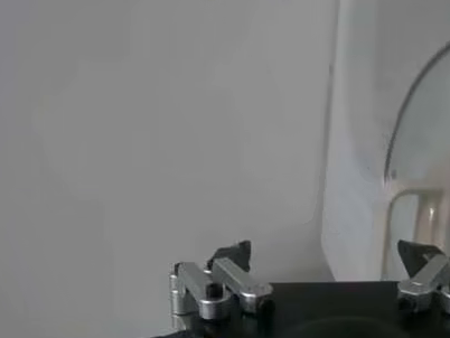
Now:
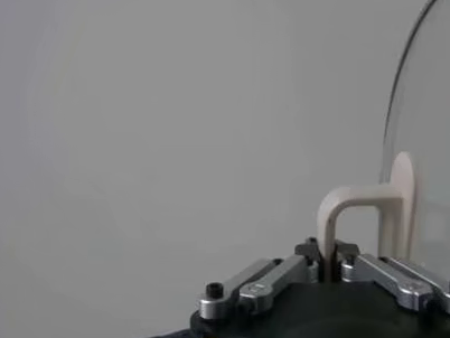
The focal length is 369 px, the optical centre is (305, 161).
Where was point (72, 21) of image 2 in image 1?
out of view
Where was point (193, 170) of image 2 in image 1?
out of view
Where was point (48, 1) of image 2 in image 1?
out of view
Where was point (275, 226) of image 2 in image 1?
[31, 176]
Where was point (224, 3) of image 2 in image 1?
out of view
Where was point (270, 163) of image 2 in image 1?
[21, 109]
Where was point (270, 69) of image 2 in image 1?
[14, 7]
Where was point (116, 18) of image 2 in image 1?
out of view
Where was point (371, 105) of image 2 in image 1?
[128, 56]
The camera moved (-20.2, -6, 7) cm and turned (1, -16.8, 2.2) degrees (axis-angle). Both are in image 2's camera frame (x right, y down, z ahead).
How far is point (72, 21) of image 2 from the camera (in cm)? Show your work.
Same point in image 1: out of view, so can't triangulate
Depth ≈ 56.1 cm
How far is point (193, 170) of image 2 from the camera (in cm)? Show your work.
Same point in image 1: out of view, so can't triangulate
Depth ≈ 60.9 cm
